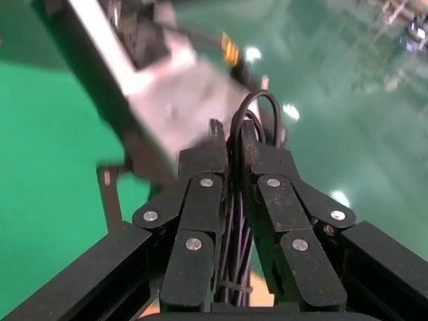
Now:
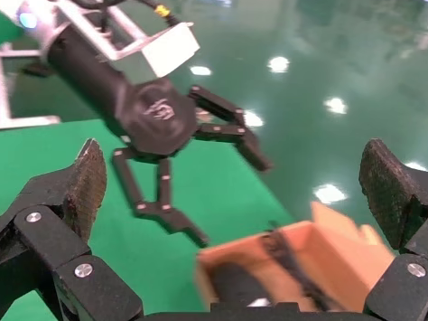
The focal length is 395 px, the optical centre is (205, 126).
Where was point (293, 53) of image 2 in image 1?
[270, 51]
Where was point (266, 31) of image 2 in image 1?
[252, 20]
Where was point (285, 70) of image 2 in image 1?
[257, 63]
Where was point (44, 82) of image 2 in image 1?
out of view
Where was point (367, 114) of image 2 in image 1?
[319, 139]
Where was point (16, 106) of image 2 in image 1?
out of view
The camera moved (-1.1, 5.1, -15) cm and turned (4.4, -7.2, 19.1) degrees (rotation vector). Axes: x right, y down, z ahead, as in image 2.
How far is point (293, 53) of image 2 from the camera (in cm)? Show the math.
In image 1: (270, 51)
Lens distortion: small
Corrected for the turn = (270, 51) rotated by (-4.4, 7.2, -19.1) degrees = (296, 55)
Parallax in x = 296 - 293 = 3 px, too small to triangulate
Depth by eye: about 321.7 cm
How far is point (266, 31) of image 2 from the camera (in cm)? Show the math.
In image 1: (252, 20)
Lens distortion: small
Corrected for the turn = (252, 20) rotated by (-4.4, 7.2, -19.1) degrees = (268, 32)
Parallax in x = 268 - 266 = 2 px, too small to triangulate
Depth by eye: about 359.0 cm
